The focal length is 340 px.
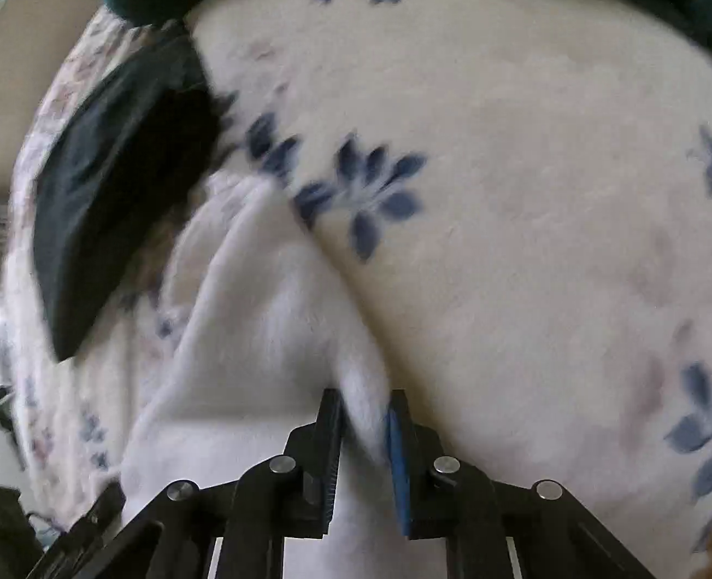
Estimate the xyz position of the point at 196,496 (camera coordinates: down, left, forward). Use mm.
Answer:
(46, 37, 60)

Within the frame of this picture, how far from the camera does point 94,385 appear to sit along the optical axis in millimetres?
172

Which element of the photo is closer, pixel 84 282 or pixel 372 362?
pixel 372 362

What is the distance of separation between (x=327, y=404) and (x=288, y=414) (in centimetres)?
2.7

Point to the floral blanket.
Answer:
(530,215)

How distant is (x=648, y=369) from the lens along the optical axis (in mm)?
61

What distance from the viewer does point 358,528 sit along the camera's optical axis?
93 millimetres

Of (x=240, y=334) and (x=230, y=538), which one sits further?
(x=240, y=334)

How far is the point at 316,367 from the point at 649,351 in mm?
103

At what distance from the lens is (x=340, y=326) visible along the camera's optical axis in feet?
0.35

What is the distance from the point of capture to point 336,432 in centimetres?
9.0

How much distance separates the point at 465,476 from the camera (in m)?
0.06

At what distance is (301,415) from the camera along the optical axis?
4.46 inches

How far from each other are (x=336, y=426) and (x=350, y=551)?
5.2 centimetres

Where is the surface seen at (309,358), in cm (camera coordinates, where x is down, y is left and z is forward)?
(2.3, 1.6, 11.1)

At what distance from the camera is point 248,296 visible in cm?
12.0

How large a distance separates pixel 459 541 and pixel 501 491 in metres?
0.02

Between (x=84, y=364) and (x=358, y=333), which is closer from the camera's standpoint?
(x=358, y=333)
